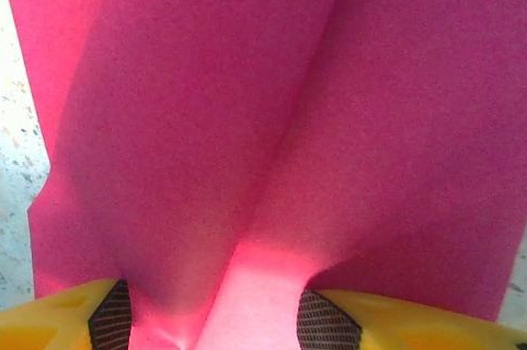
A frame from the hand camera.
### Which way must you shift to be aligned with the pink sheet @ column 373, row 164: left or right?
right

